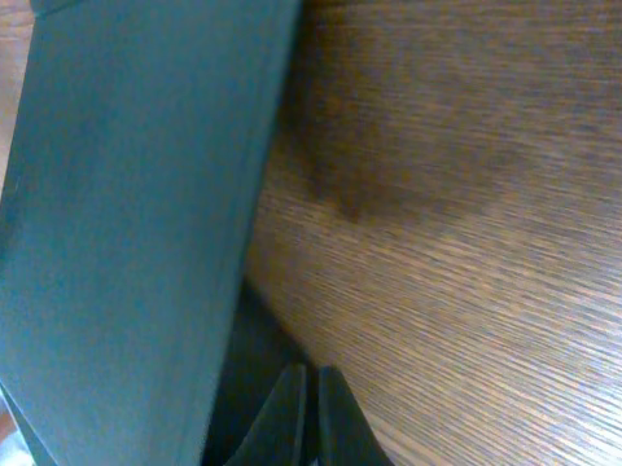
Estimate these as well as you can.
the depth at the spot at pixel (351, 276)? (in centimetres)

13.8

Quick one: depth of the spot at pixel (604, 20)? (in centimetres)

7.5

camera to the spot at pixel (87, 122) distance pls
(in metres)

0.165

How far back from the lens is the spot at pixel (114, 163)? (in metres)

0.147

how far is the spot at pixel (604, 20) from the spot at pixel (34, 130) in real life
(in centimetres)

22.9

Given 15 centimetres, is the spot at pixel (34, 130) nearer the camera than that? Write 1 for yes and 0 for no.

0

